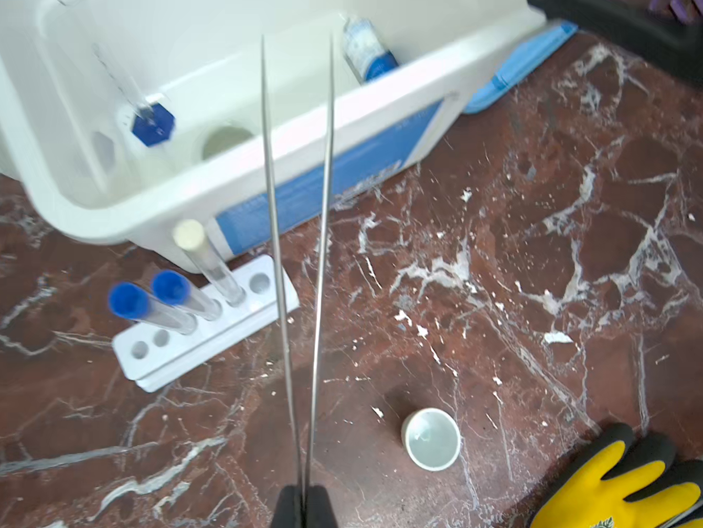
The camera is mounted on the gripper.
the small white dish width: 4.6 cm
farthest of the white bin and the small white dish: the small white dish
